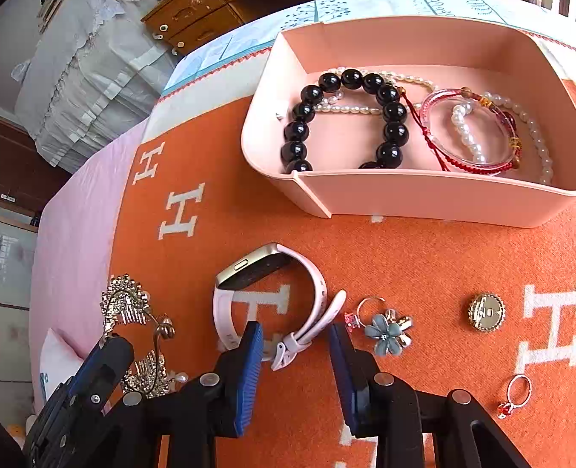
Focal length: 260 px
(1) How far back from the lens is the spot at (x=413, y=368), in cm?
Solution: It's about 10.3 centimetres away.
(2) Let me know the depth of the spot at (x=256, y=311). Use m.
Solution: The spot at (x=256, y=311) sits about 0.149 metres away.
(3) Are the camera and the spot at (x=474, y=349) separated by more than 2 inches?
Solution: yes
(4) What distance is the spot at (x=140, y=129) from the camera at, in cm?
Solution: 59.3 centimetres from the camera.
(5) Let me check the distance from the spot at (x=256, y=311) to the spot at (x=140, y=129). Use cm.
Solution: 68.0 centimetres or so.
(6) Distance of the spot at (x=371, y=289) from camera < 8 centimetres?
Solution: no
